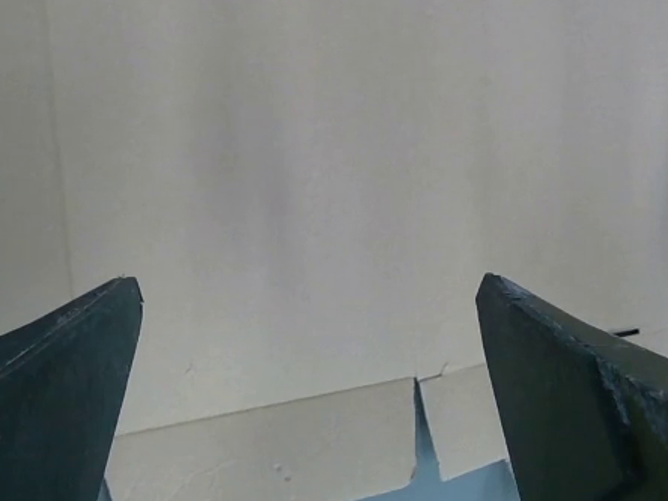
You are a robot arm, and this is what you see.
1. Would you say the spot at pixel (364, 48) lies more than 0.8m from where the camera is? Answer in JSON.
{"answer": false}
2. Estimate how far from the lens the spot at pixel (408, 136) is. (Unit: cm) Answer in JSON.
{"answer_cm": 33.7}
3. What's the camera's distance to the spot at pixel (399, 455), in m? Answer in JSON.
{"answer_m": 0.360}
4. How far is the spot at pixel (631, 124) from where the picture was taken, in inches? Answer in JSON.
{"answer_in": 15.9}
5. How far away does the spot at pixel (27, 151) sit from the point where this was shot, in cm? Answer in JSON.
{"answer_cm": 26.0}
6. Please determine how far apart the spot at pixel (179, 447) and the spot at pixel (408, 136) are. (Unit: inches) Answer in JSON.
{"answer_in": 8.3}
